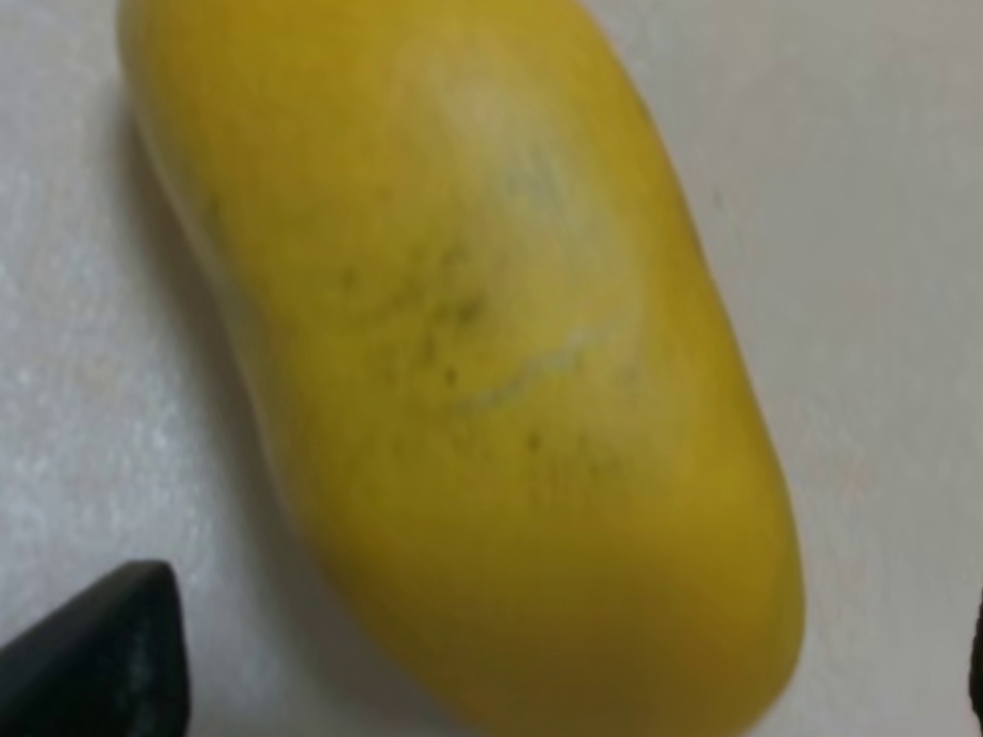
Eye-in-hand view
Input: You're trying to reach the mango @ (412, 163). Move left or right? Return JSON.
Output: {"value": "left"}
